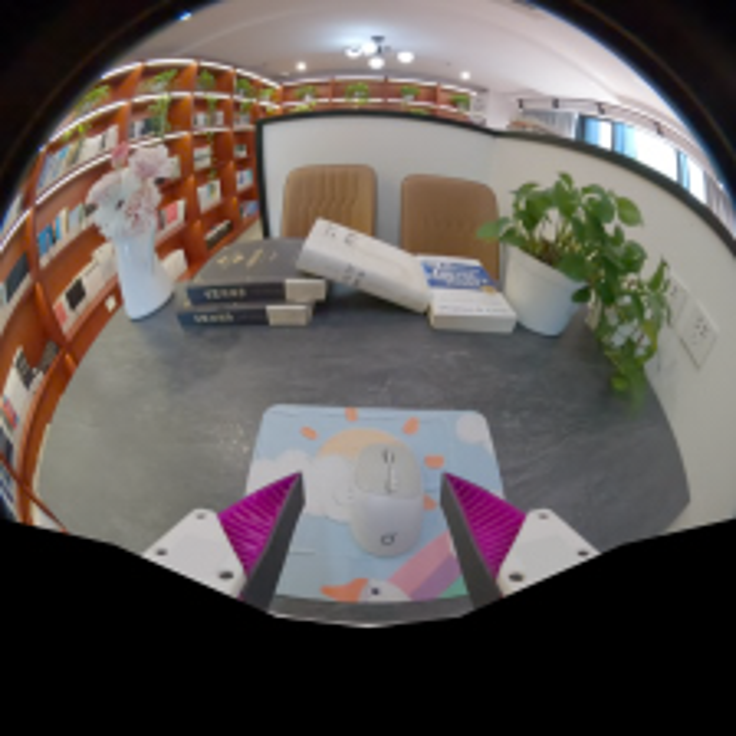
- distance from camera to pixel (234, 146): 2093 millimetres.
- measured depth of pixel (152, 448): 260 millimetres.
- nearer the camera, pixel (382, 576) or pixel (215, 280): Pixel (382, 576).
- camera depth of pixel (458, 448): 285 millimetres.
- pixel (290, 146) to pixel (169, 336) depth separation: 607 millimetres.
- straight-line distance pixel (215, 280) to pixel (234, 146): 3039 millimetres.
